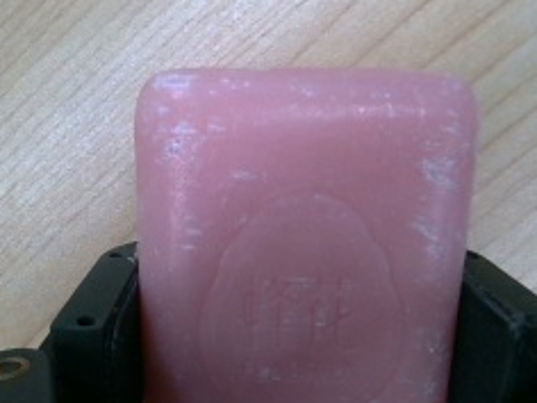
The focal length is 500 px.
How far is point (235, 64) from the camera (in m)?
0.096
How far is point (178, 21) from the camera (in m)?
0.094
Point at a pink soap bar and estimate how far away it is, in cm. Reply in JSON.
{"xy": [306, 165], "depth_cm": 6.9}
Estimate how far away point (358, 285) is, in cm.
7.2
